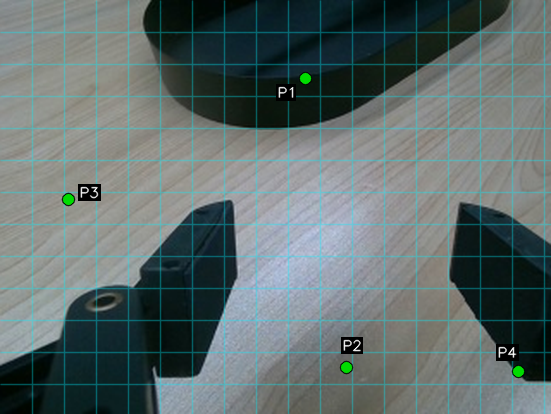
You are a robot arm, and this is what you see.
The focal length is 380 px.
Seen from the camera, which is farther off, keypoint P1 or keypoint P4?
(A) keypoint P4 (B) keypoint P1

B

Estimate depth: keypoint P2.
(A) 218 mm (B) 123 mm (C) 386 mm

B

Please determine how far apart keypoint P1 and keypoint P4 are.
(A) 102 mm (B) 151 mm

B

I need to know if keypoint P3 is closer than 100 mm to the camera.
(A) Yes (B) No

B

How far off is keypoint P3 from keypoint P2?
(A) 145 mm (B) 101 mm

A

